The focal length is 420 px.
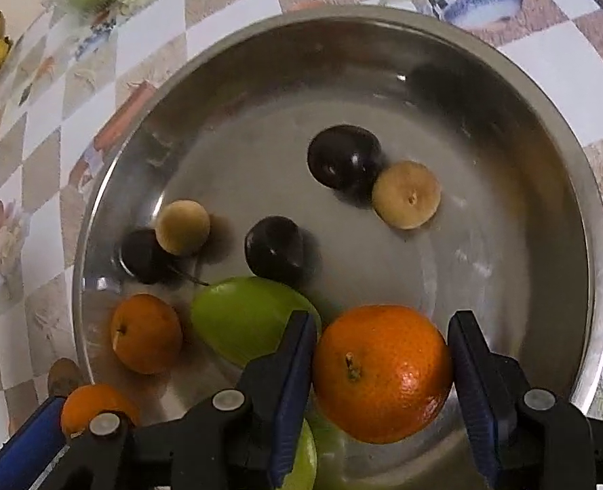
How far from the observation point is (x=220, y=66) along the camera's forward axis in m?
0.188

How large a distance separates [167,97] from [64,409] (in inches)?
5.98

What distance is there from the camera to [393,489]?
0.141 metres

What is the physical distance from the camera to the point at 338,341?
0.109 m

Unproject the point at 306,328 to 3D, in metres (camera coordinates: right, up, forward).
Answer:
(0.001, -0.023, 0.115)

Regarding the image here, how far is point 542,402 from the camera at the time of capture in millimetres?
71

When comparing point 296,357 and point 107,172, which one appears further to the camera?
point 107,172

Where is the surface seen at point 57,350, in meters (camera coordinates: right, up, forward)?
(-0.171, -0.073, 0.245)

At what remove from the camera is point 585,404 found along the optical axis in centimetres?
9.6

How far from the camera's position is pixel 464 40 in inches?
5.25

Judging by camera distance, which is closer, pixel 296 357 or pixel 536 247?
pixel 296 357

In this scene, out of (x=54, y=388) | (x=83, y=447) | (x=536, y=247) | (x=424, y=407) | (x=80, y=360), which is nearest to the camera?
(x=83, y=447)

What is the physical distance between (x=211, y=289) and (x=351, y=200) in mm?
69

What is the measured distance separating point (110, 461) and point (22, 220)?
308 millimetres

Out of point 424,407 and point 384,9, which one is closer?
point 424,407

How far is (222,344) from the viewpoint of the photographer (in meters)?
0.155

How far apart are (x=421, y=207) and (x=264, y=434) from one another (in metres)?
0.098

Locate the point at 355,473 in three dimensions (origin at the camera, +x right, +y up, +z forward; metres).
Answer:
(0.018, -0.094, 0.152)

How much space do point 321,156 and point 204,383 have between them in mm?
118

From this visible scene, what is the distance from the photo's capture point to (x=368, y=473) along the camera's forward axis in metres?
0.150

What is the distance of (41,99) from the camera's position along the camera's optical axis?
1.061 feet

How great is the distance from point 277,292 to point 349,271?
0.035 m

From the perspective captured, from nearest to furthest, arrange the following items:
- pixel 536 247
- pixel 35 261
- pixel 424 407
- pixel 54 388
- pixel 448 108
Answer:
pixel 424 407 → pixel 536 247 → pixel 448 108 → pixel 54 388 → pixel 35 261
